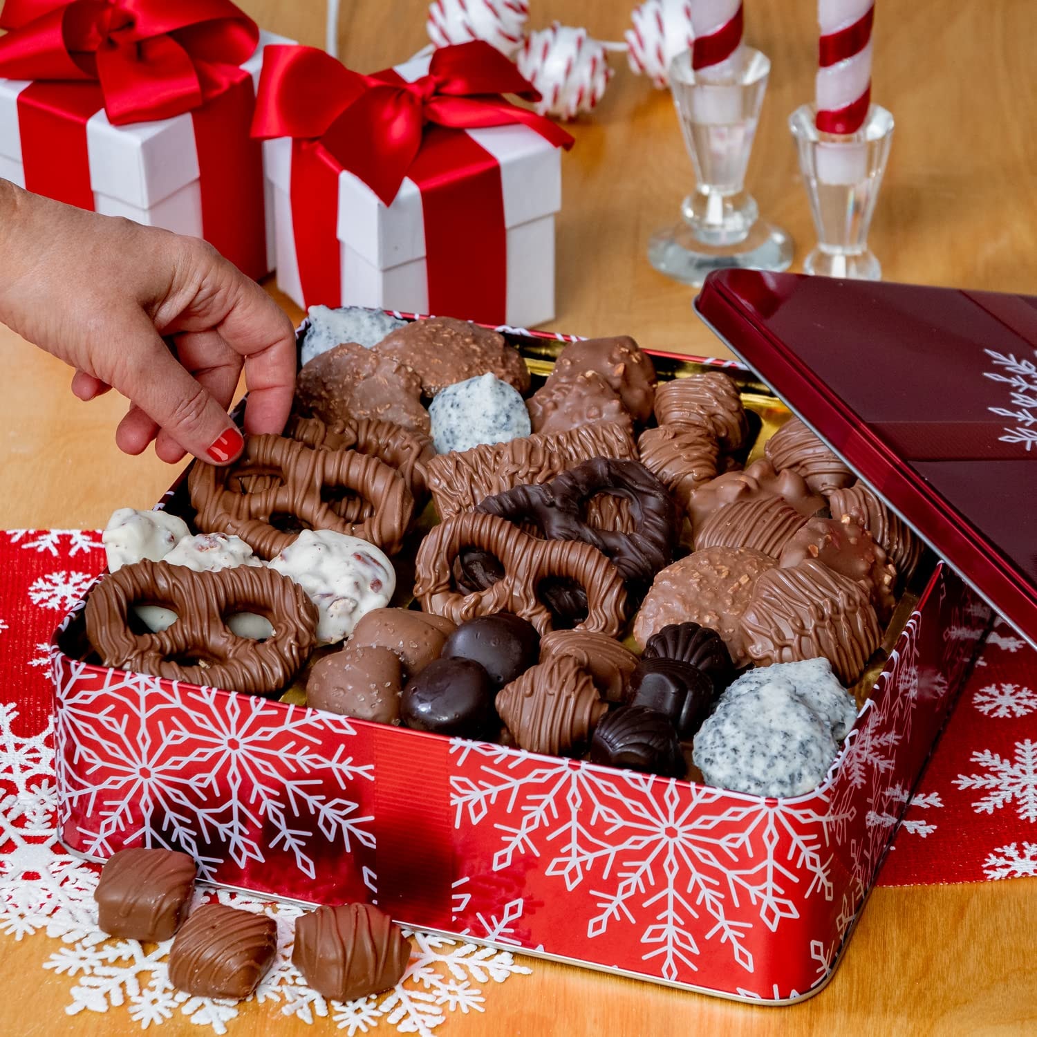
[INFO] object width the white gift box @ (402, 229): 99 mm
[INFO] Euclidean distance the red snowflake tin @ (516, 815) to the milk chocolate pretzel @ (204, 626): 117 mm
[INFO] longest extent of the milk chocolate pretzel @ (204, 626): 68 mm
